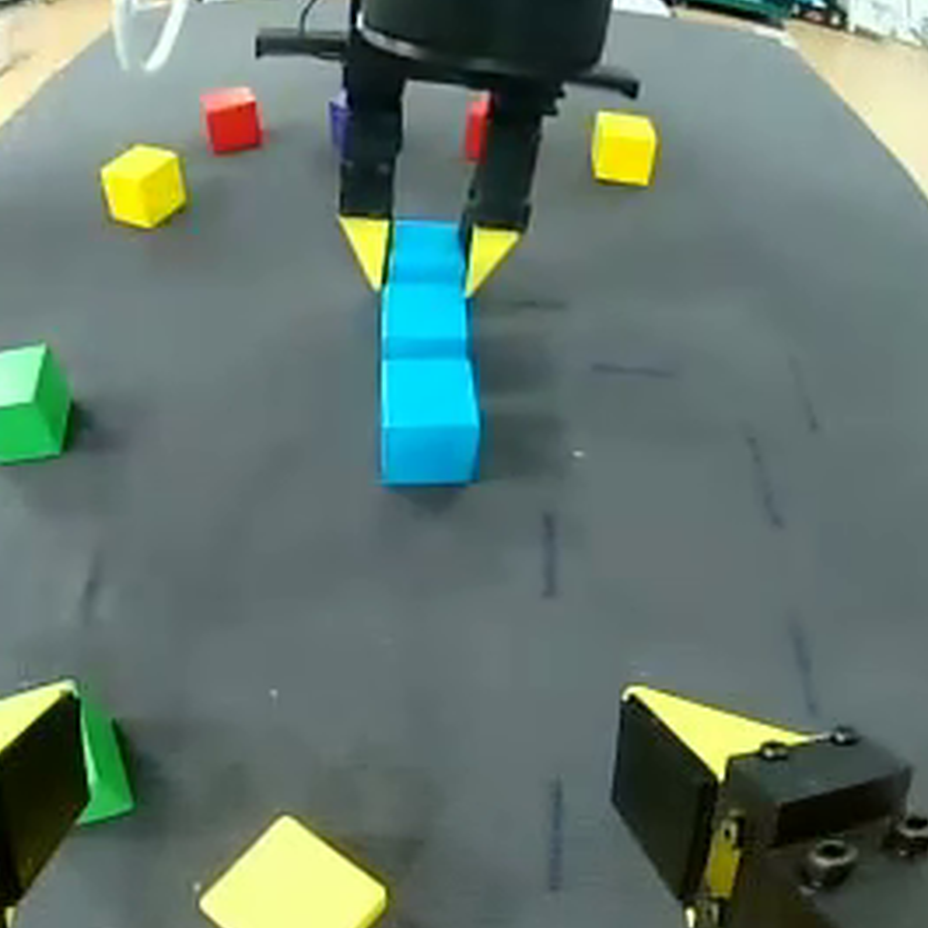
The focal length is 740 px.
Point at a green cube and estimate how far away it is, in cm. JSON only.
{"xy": [22, 404], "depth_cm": 23.8}
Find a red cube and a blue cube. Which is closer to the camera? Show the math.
Red cube: at (232, 113), depth ≈ 39.5 cm
Blue cube: at (428, 414), depth ≈ 22.9 cm
Compare the depths: 22.9 < 39.5
Closer to the camera: blue cube
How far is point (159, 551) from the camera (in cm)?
23.2
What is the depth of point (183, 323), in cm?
30.7
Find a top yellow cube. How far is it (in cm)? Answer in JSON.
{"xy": [621, 134], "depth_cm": 35.8}
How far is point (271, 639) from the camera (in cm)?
21.2
